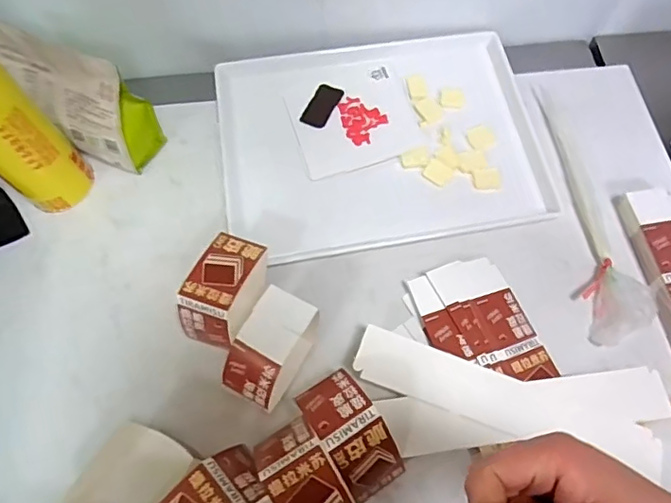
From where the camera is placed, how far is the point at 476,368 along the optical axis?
578 millimetres

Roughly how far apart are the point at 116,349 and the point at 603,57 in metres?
0.840

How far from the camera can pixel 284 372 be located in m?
0.614

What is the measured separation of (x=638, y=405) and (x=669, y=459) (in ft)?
0.207

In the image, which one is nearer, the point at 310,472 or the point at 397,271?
the point at 310,472

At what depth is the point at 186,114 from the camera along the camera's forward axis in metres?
0.783

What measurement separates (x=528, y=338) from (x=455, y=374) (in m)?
0.110

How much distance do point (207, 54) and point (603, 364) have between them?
0.698m

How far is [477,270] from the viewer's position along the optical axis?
65.0 cm

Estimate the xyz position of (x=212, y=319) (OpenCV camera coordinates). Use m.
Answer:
(-0.131, 0.073, 0.581)

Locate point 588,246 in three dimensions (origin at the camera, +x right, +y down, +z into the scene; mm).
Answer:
(330, -7, 666)

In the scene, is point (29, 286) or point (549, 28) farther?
point (549, 28)

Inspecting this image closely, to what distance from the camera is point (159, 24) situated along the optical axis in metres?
0.779

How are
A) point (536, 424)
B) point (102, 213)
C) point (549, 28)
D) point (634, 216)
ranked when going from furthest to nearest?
point (549, 28), point (102, 213), point (634, 216), point (536, 424)

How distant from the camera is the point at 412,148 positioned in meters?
0.725

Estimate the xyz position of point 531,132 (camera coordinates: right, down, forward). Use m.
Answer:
(0.274, -0.166, 0.719)

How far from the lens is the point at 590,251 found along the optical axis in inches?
26.10

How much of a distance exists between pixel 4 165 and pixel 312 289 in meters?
0.373

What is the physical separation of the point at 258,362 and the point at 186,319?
3.87 inches

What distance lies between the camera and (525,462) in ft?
0.873

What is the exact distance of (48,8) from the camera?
2.380 feet

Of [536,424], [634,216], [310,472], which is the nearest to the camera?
[310,472]

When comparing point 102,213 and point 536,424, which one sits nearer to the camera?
point 536,424
